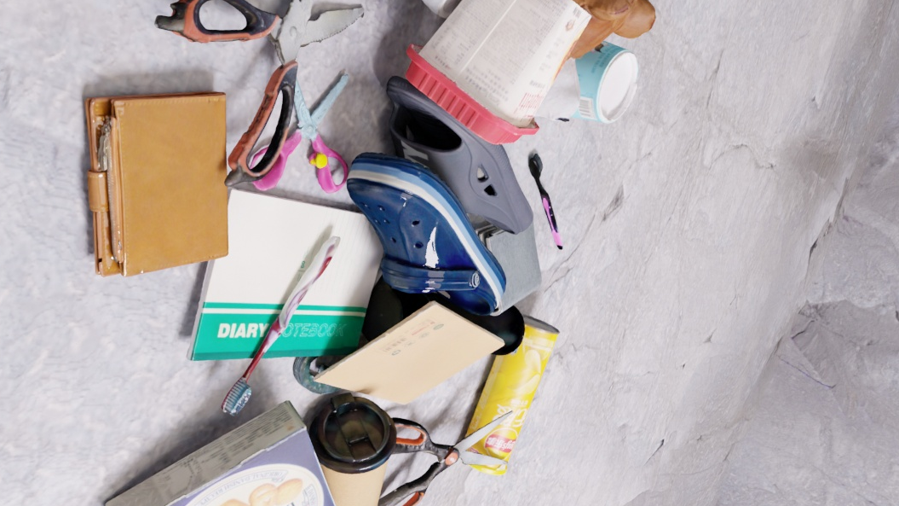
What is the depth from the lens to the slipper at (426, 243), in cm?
75.5
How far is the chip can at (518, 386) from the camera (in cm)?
106.8
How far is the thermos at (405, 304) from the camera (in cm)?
89.9
